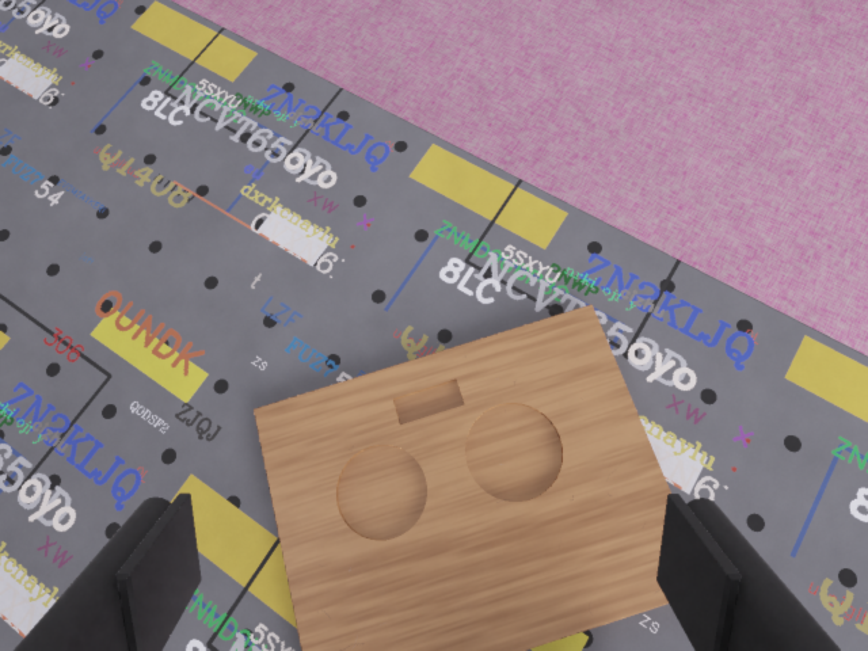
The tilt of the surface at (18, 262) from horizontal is 0 degrees.
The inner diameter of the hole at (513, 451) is 0.05 meters.
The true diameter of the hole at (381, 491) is 0.05 meters.
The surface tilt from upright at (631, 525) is 90 degrees.
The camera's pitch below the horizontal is 72 degrees.
